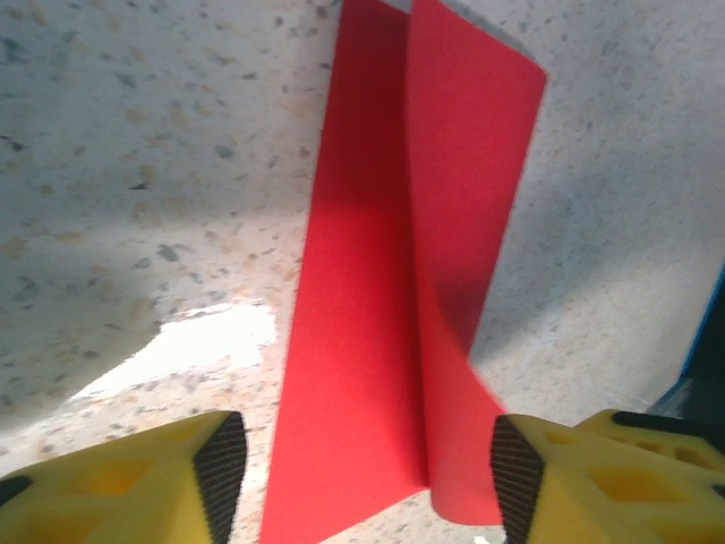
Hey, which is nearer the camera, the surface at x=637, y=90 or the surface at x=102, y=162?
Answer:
The surface at x=102, y=162
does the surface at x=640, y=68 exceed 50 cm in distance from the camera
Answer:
No
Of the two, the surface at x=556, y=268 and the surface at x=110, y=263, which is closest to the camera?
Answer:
The surface at x=110, y=263
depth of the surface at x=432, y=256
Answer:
16.0 cm
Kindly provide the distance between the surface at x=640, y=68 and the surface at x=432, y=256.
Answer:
15.6 cm
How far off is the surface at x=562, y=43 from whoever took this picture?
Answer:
16.8 cm
